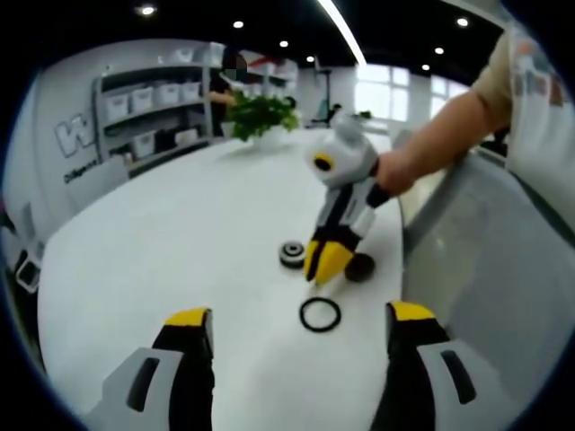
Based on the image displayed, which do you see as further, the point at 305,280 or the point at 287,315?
the point at 305,280

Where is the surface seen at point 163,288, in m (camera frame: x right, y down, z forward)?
(-0.190, 0.100, 0.218)

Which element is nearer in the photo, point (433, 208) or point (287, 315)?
point (287, 315)

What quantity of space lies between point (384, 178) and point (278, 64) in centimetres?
458.9

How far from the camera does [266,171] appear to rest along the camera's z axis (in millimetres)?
618

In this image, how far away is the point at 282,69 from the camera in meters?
3.375

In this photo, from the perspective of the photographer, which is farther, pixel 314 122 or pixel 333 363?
pixel 314 122

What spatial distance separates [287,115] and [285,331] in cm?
85.1

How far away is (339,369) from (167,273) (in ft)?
0.887

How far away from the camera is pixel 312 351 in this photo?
159 millimetres

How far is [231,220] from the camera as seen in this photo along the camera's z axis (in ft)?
1.200

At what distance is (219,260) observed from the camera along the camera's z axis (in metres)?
0.272

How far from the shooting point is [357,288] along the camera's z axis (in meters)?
0.224

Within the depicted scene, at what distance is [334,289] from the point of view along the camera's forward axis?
0.226m

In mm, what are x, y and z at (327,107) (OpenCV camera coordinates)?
(375, -1291, 1887)

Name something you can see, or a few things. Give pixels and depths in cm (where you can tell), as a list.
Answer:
- leafy plant (260, 113): 73.5 cm
- ring (303, 315)

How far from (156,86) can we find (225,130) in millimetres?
1670

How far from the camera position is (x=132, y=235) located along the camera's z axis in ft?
1.059
